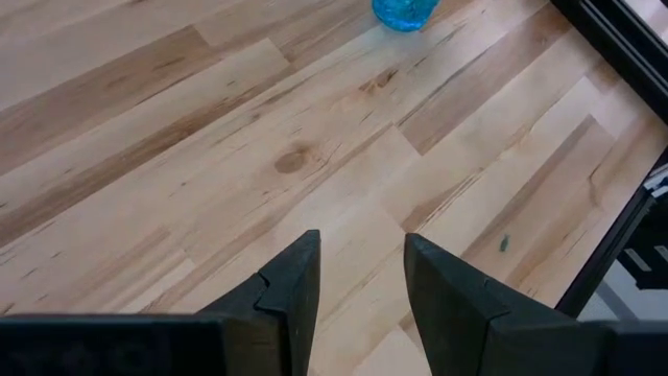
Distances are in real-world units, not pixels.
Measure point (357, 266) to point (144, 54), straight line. 25 cm
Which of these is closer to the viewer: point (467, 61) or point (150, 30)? point (150, 30)
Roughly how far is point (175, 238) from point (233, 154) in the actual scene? 8 cm
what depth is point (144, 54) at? 28 cm
